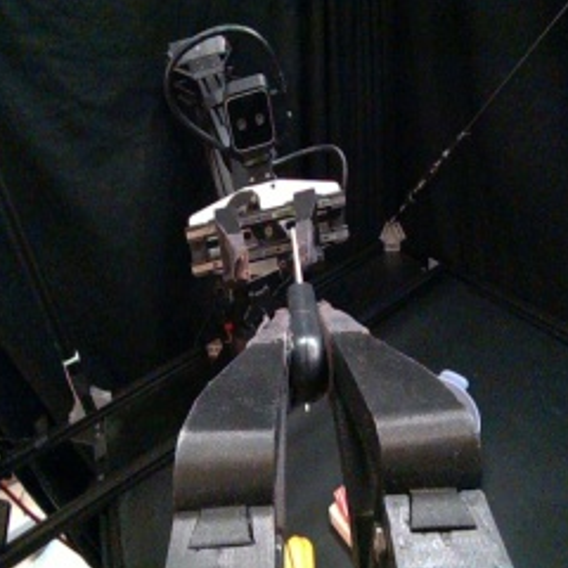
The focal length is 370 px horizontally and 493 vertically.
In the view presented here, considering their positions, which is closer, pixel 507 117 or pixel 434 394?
pixel 434 394

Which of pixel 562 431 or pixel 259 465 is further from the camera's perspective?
pixel 562 431

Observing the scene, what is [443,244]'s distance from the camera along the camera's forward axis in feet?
2.936

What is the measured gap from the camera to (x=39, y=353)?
0.784 metres

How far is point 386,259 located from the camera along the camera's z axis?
0.985m

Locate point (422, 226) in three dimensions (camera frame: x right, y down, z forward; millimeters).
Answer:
(355, -111, 946)

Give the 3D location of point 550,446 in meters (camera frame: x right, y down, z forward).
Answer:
(0.372, 0.170, 0.511)

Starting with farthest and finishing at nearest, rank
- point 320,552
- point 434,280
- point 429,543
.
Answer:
point 434,280, point 320,552, point 429,543

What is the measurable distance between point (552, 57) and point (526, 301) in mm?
332

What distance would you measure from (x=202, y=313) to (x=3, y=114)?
18.66 inches

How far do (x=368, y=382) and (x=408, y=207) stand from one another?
95.3 centimetres

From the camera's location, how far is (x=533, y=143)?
25.29 inches

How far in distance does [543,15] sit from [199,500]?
0.757 m

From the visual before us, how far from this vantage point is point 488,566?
0.062m

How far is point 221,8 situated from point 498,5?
1.692 ft

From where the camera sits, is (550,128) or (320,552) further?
(550,128)

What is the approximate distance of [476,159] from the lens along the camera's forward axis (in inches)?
29.67

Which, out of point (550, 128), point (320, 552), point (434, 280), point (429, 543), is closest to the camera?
point (429, 543)

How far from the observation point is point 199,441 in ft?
0.239

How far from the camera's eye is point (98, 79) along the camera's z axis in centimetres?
69.4

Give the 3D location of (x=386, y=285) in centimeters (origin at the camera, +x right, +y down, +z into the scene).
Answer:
(24.9, 0.2, 89.8)

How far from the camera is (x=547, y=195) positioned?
64.2cm

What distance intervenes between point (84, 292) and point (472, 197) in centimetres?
83.7
